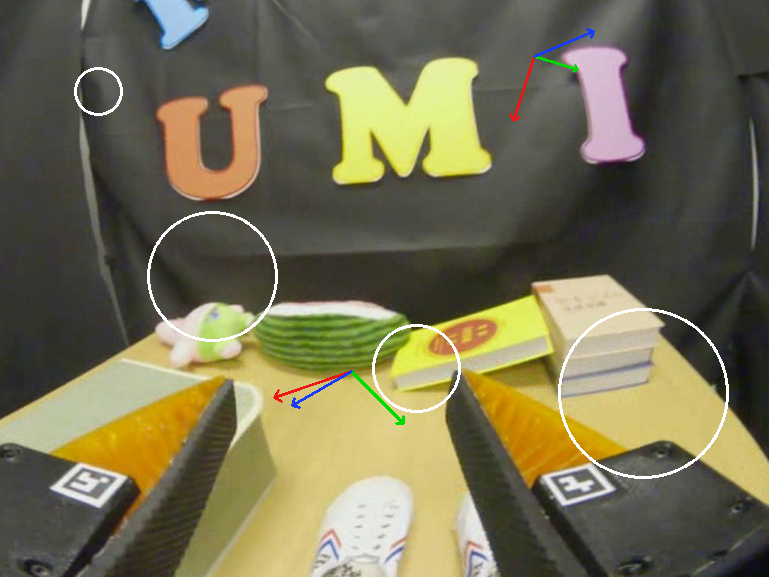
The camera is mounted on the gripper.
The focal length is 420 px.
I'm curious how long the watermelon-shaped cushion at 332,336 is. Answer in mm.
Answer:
around 293 mm
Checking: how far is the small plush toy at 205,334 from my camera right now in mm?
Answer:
Its depth is about 794 mm.
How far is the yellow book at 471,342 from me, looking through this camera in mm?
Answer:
The depth is 663 mm.
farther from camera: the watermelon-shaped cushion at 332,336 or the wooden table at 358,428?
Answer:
The watermelon-shaped cushion is the farther one.
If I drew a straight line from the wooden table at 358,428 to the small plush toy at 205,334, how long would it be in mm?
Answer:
approx 394 mm
